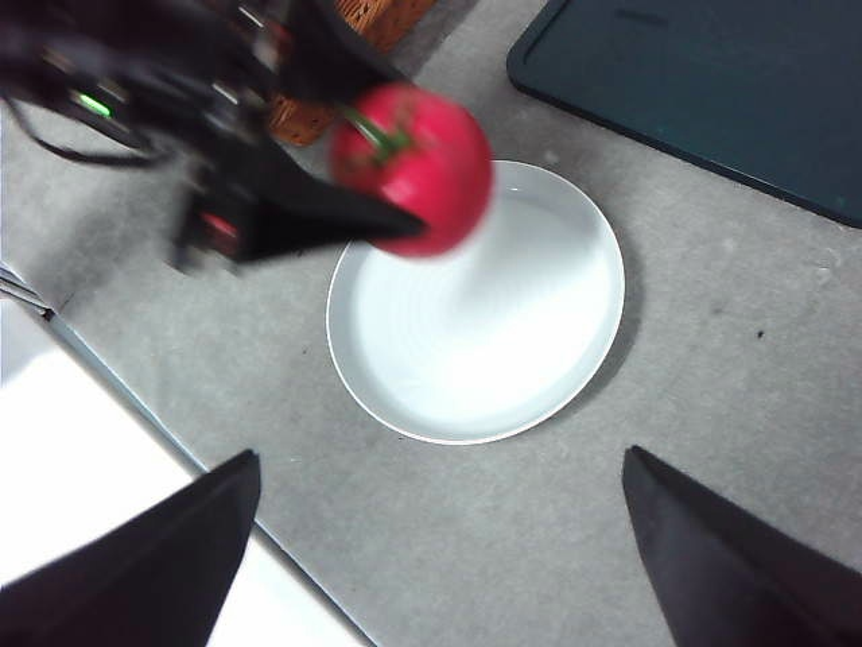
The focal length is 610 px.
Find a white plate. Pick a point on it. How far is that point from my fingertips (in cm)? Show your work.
Where the fingertips would meet: at (446, 467), depth: about 12.3 cm
White plate: at (462, 347), depth: about 37.2 cm
Ahead = object depth - fingertip depth = 37.2 - 12.3 = 24.9 cm
Right of the fingertips: about 1.2 cm
Down from the fingertips: about -1.4 cm
Straight-line distance = sqrt(ahead^2 + right^2 + down^2) = sqrt(24.9^2 + 1.2^2 + (-1.4)^2) = 25.0 cm
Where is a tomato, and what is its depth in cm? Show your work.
Position in the image: (408, 147)
Edges: (370, 92), (460, 241)
Span in the image = sqrt((460 - 370)^2 + (241 - 92)^2) = 174 px
True span: about 7.3 cm
Depth = focal length * true span / span in the image = 610 * 7.3 / 174 = 25.6 cm
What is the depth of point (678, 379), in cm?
33.0
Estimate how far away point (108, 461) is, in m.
0.426
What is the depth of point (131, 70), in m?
0.199
